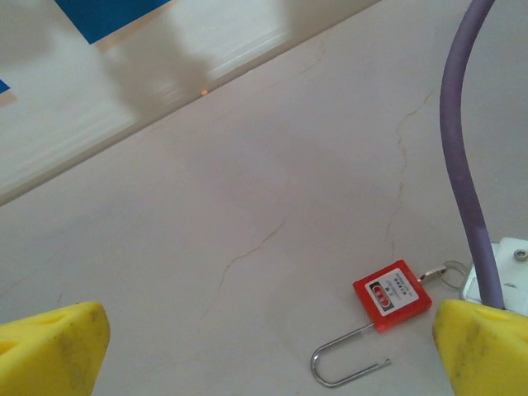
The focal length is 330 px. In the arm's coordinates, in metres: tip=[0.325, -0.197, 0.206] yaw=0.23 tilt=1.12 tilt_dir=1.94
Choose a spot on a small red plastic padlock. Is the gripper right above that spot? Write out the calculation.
Small red plastic padlock: at (392, 295)
Going straight down, the gripper lands at: (343, 393)
Gap right in the picture ≈ 0.048 m
Gap up in the picture ≈ 0.060 m
Picture right, in the arm's axes = (cos(yaw), sin(yaw)) = (cos(0.23), sin(0.23)) = (0.974, 0.228)
Picture up, in the arm's axes = (-sin(yaw), cos(yaw)) = (-0.228, 0.974)
Move = gap right × picture right + gap up × picture up = 0.048 × (0.974, 0.228) + 0.060 × (-0.228, 0.974) = (0.033, 0.069) m
New position = tip + move = (0.325, -0.197) + (0.033, 0.069) = (0.358, -0.128) m
Length of the move = √(0.033² + 0.069²) = 0.076 m
Lined up (within 0.02 m)? 0.076 ≥ 0.02, so no
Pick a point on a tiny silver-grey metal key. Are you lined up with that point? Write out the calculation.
Tiny silver-grey metal key: at (432, 275)
Going straight down, the gripper lands at: (343, 393)
Gap right in the picture ≈ 0.084 m
Gap up in the picture ≈ 0.079 m
Picture right, in the arm's axes = (cos(yaw), sin(yaw)) = (cos(0.23), sin(0.23)) = (0.974, 0.228)
Picture up, in the arm's axes = (-sin(yaw), cos(yaw)) = (-0.228, 0.974)
Move = gap right × picture right + gap up × picture up = 0.084 × (0.974, 0.228) + 0.079 × (-0.228, 0.974) = (0.064, 0.096) m
New position = tip + move = (0.325, -0.197) + (0.064, 0.096) = (0.389, -0.101) m
Length of the move = √(0.064² + 0.096²) = 0.115 m
Lined up (within 0.02 m)? 0.115 ≥ 0.02, so no
